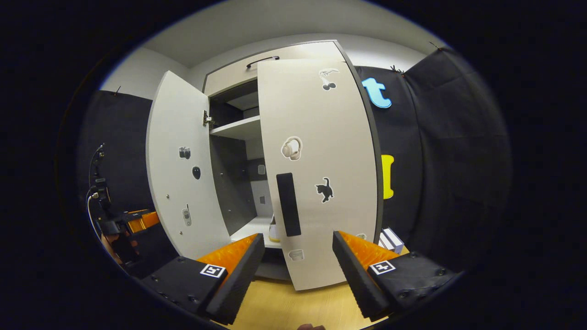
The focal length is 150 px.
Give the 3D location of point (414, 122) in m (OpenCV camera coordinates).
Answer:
(0.860, -0.375, 0.744)

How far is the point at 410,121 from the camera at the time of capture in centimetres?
74.9

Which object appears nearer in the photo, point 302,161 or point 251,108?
point 302,161

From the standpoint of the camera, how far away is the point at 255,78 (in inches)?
14.92

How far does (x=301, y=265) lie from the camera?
1.095ft

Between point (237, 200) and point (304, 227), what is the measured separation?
0.36 meters

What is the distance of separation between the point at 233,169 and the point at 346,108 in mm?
497

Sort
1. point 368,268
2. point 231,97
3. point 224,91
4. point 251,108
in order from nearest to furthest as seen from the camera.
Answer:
point 368,268 → point 224,91 → point 231,97 → point 251,108

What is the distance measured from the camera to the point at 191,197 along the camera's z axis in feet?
1.08

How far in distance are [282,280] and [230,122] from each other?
30.57 inches

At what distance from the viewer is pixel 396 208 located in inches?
31.95

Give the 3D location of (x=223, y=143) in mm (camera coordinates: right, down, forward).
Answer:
(-282, -114, 526)

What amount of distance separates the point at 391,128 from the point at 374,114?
156 mm

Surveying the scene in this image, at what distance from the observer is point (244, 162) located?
689 millimetres

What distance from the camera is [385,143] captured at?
0.80m

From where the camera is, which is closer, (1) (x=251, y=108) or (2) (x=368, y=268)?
(2) (x=368, y=268)

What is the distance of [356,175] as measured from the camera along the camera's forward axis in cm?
32.4
